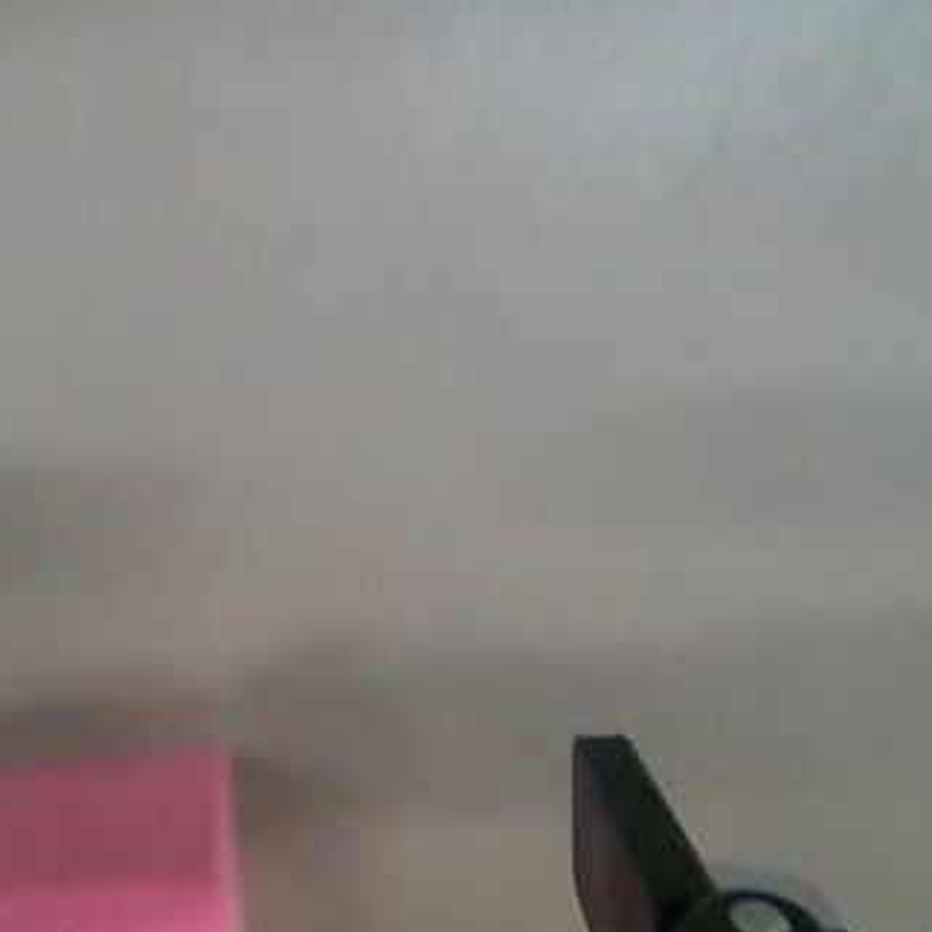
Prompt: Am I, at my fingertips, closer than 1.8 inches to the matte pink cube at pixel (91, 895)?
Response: No.

